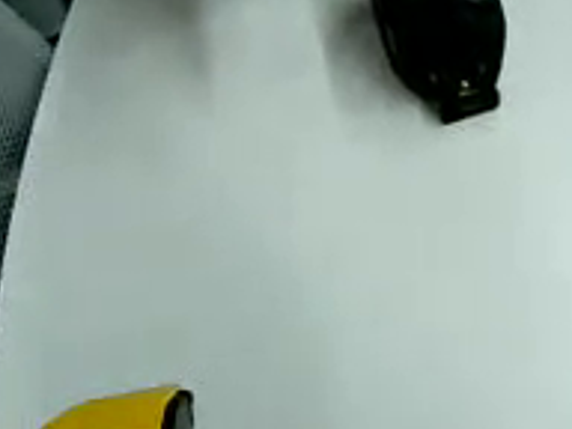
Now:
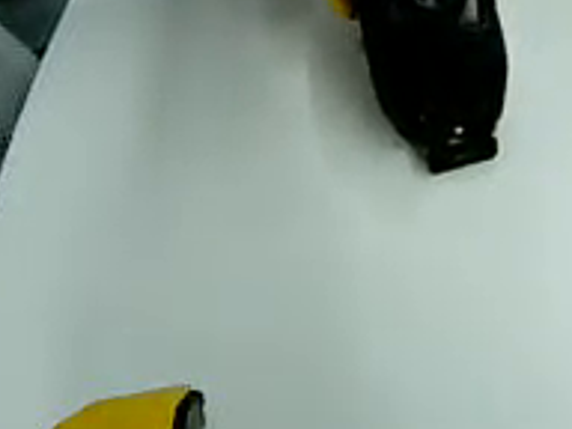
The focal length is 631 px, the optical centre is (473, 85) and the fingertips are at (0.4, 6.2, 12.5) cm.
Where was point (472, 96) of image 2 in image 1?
[475, 58]
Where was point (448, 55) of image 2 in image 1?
[457, 19]
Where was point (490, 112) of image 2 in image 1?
[491, 71]
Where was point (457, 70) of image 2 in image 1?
[462, 34]
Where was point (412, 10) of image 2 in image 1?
out of view
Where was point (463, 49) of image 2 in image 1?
[467, 15]
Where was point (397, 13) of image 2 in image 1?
out of view
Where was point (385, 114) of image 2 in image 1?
[397, 76]
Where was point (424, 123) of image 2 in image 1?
[434, 82]
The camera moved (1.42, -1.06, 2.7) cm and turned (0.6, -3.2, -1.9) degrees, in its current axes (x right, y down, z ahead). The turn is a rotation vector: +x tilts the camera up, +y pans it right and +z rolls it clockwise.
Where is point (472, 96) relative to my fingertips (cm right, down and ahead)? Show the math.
In image 1: (475, 58)
Lens distortion: small
Without the rotation = (475, 58) rotated by (-0.6, 3.2, 1.9) degrees = (511, 65)
Parallax in x = 511 - 472 = 39 px
Pixels from centre = 511 - 473 = 38 px
Depth = (focal length × move right - pixels from centre × move ahead) / parallax = (631 × 1.42 - 38 × 2.7) / 39 = (896.02 - 102.6) / 39 = 793.42 / 39 = 20.3 cm
Right of the camera = (x - centre x) × depth / focal length = (472 - 473) × 20.3 / 631 = 0.0 cm
Down from the camera = (y - centre y) × depth / focal length = (96 - 85) × 20.3 / 631 = 0.4 cm
From the fingertips = (right, down, depth) - fingertips = (0.0, 0.4, 20.3) - (0.4, 6.2, 12.5) = (-0.4, -5.8, 7.8) cm
Between the fingers? no
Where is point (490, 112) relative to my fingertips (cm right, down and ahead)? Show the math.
In image 1: (491, 71)
Lens distortion: small
Without the rotation = (491, 71) rotated by (-0.6, 3.2, 1.9) degrees = (527, 79)
Parallax in x = 527 - 490 = 37 px
Pixels from centre = 527 - 473 = 54 px
Depth = (focal length × move right - pixels from centre × move ahead) / parallax = (631 × 1.42 - 54 × 2.7) / 37 = (896.02 - 145.8) / 37 = 750.22 / 37 = 20.3 cm
Right of the camera = (x - centre x) × depth / focal length = (490 - 473) × 20.3 / 631 = 0.5 cm
Down from the camera = (y - centre y) × depth / focal length = (112 - 85) × 20.3 / 631 = 0.9 cm
From the fingertips = (right, down, depth) - fingertips = (0.5, 0.9, 20.3) - (0.4, 6.2, 12.5) = (0.1, -5.3, 7.8) cm
Between the fingers? no
